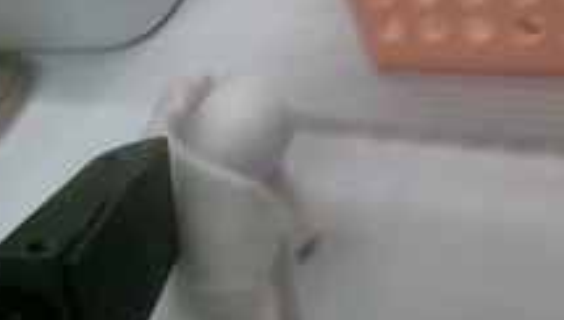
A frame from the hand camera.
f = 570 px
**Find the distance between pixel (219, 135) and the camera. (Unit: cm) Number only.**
12.3

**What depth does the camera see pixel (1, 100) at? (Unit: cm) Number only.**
27.4

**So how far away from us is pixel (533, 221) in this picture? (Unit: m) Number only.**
0.151

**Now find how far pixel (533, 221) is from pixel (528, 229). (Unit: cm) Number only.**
0.3

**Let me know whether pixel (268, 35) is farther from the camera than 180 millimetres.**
yep

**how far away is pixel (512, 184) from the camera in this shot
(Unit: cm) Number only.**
16.0

